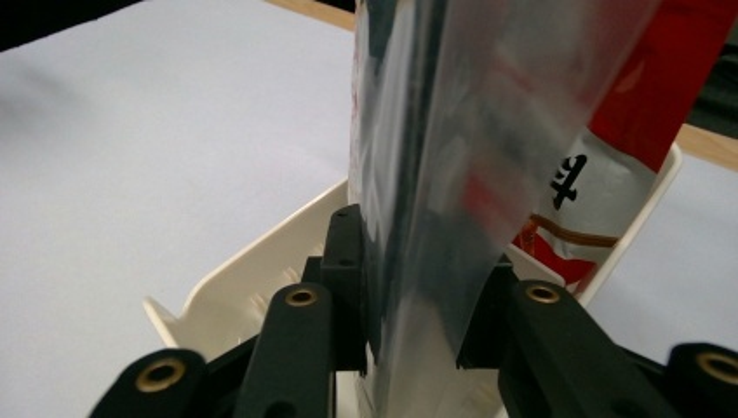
> Depth of the surface at (228, 340) from the viewer? Give it in meters.
about 0.208 meters
> Depth of the surface at (679, 340) from the viewer? Give it in meters.
about 0.217 meters
> Depth of the surface at (79, 178) from the viewer? Give it in meters.
about 0.326 meters
